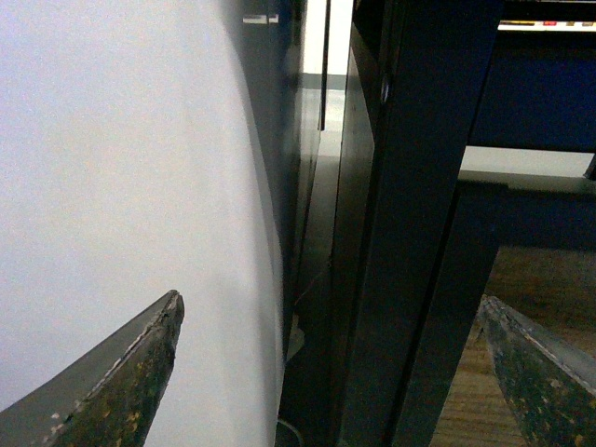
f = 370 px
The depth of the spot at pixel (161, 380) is 9 cm.
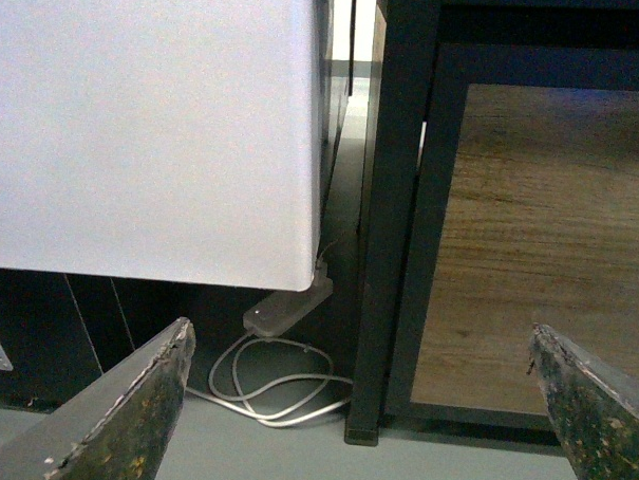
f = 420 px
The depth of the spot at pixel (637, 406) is 7 cm.
